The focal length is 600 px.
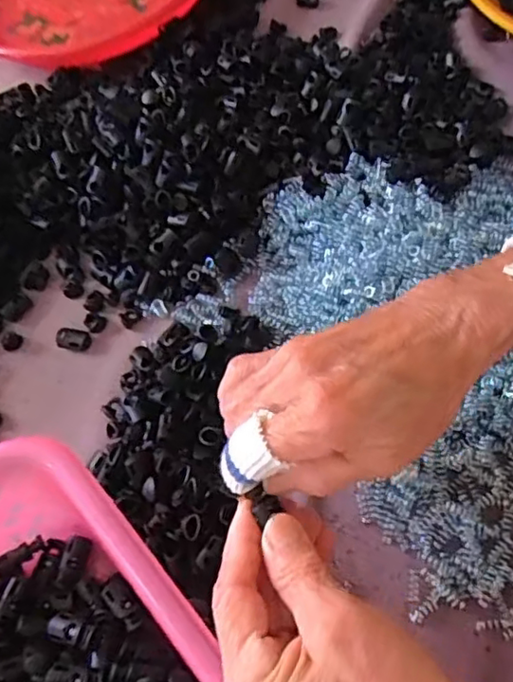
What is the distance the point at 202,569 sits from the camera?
325 millimetres

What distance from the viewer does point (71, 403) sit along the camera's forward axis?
0.399 m

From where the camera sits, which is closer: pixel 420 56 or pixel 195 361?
pixel 195 361

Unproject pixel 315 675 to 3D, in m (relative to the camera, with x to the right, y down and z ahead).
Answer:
(0.020, 0.113, 0.206)

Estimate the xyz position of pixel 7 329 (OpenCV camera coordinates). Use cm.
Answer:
(-16.6, -0.8, 42.3)

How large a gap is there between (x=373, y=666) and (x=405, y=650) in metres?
0.016

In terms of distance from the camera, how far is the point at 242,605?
0.230 metres

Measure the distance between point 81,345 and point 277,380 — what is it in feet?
0.665

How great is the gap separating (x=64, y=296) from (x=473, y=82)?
0.350 meters

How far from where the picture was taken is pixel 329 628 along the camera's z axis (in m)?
0.208

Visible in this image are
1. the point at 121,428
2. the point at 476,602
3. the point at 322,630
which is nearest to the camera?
the point at 322,630

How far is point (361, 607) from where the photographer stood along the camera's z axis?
0.215 metres

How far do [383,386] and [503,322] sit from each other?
6.3cm

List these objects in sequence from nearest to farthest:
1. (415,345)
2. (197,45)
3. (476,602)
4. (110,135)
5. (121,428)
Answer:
(415,345) < (476,602) < (121,428) < (110,135) < (197,45)

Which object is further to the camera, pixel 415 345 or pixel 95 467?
pixel 95 467

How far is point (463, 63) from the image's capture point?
466mm

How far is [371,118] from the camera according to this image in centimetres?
42.4

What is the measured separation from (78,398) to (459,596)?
0.257 m

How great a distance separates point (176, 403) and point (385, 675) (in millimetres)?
202

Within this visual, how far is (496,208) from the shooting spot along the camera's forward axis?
1.316 feet

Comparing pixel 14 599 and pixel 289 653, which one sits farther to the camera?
pixel 14 599

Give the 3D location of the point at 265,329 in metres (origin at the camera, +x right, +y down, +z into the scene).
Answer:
(0.006, -0.008, 0.393)

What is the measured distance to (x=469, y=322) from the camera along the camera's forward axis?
0.250 metres
